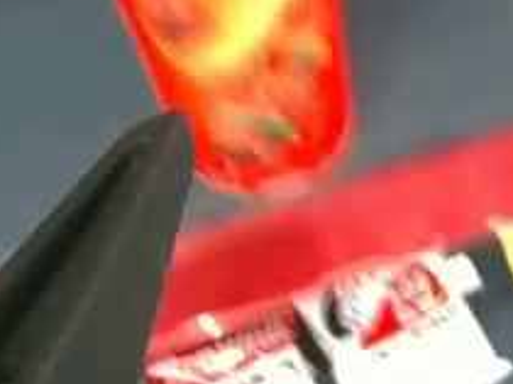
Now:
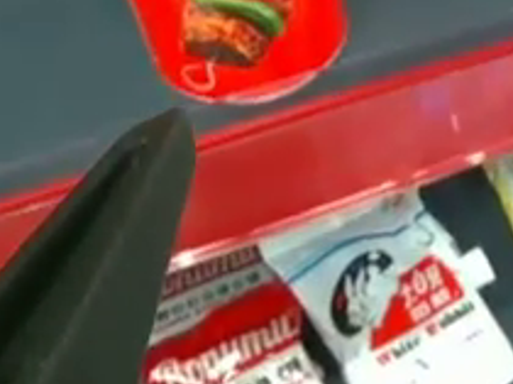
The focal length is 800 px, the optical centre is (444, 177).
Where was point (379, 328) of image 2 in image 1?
[368, 331]
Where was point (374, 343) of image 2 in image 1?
[364, 345]
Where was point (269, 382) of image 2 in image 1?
[264, 380]
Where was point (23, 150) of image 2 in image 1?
hidden
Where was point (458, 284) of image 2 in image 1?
[442, 289]
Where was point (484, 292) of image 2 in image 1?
[469, 298]
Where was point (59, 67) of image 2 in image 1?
[89, 148]
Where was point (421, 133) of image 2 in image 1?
[414, 217]
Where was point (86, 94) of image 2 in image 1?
hidden
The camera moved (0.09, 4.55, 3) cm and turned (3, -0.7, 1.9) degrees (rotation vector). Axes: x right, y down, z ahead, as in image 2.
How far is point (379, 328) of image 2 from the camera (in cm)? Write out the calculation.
In image 1: (368, 331)
Lens distortion: small
Without the rotation = (368, 331) rotated by (-3, 0.7, -1.9) degrees = (383, 377)
Disparity in y = 377 − 328 = 49 px
Pixels from centre = 377 − 177 = 200 px
Depth = (focal length × move down − pixels from centre × move ahead) / disparity = (800 × 4.55 − 200 × 3) / 49 = (3640 − 600) / 49 = 3040 / 49 = 62.0 cm
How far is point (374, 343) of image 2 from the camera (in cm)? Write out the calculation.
In image 1: (364, 345)
Lens distortion: small
Without the rotation = (364, 345) rotated by (-3, 0.7, -1.9) degrees = (379, 391)
Disparity in y = 391 − 343 = 48 px
Pixels from centre = 391 − 177 = 214 px
Depth = (focal length × move down − pixels from centre × move ahead) / disparity = (800 × 4.55 − 214 × 3) / 48 = (3640 − 642) / 48 = 2998 / 48 = 62.5 cm
